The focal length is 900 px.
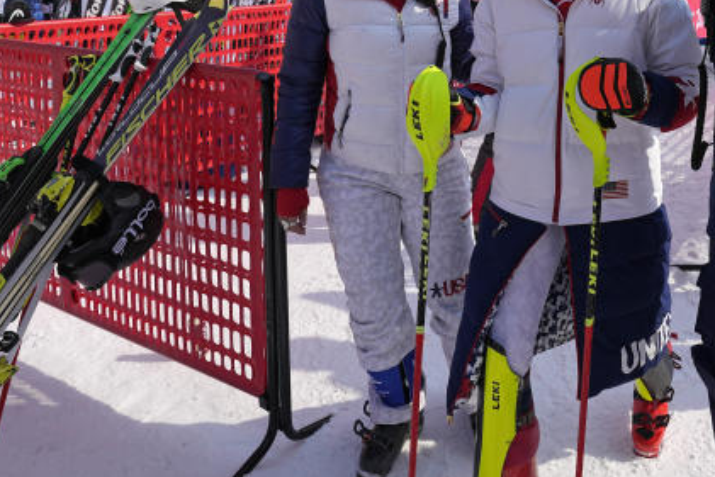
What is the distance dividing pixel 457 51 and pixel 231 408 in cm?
158

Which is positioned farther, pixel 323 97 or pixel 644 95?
pixel 323 97

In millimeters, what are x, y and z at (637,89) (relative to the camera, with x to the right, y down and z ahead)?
(644, -342, 1976)

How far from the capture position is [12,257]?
9.49 ft

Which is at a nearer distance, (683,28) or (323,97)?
(683,28)

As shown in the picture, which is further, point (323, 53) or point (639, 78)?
point (323, 53)

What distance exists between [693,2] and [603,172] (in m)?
6.11

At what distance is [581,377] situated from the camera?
227cm

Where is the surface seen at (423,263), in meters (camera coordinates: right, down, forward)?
(0.18, 0.06, 2.36)

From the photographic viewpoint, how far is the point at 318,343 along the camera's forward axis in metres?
4.06

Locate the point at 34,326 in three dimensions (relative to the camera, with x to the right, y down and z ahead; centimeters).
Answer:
(-139, 37, 444)

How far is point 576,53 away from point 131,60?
4.68ft

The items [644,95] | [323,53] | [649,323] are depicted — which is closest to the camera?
[644,95]

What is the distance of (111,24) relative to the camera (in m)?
5.88

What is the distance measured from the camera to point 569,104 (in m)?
2.10

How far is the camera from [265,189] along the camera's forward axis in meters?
2.95

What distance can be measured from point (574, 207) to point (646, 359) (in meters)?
0.49

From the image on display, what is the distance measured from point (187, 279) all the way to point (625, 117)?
183cm

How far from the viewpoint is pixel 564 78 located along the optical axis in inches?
88.5

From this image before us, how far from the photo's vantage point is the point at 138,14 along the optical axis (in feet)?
9.49

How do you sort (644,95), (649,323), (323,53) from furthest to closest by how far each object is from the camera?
1. (323,53)
2. (649,323)
3. (644,95)

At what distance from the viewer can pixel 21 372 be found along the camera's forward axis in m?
4.00

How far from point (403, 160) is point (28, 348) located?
2158 millimetres
